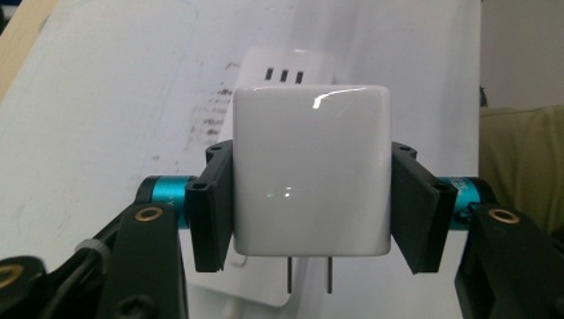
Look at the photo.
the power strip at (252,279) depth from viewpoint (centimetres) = 21
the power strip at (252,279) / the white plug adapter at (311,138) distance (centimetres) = 15
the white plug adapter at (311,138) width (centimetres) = 5
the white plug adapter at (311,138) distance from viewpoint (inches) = 4
